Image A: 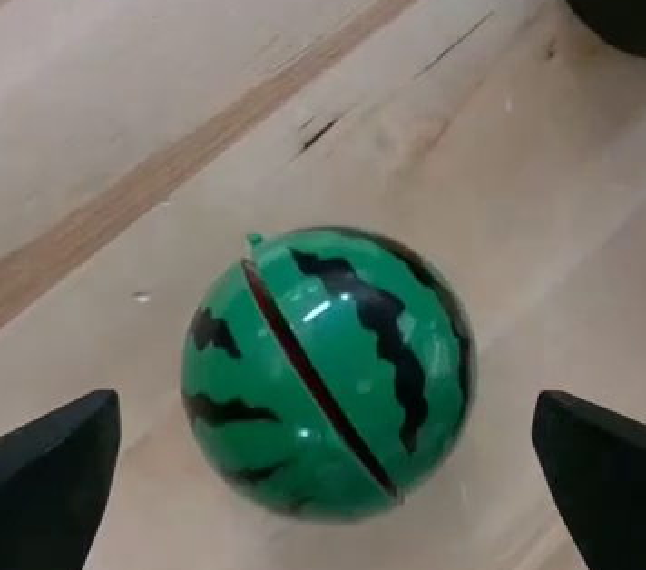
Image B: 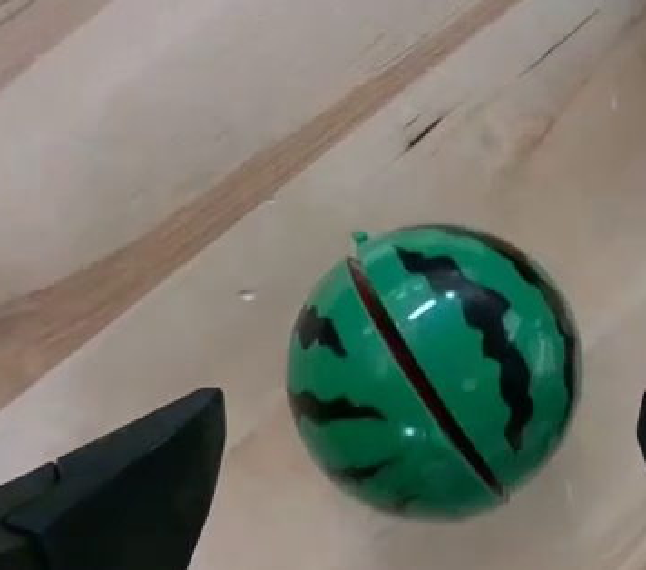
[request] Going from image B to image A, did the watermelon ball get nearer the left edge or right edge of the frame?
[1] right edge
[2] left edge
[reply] [2]
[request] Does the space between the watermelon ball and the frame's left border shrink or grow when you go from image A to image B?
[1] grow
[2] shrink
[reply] [1]
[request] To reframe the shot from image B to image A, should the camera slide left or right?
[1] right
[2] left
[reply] [1]
